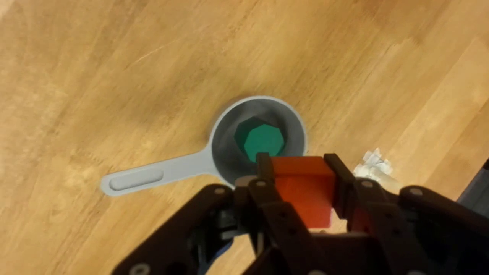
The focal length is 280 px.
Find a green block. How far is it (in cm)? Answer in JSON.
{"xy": [258, 138], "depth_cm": 25.1}
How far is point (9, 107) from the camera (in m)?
0.23
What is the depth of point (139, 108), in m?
0.26
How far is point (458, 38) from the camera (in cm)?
33.0
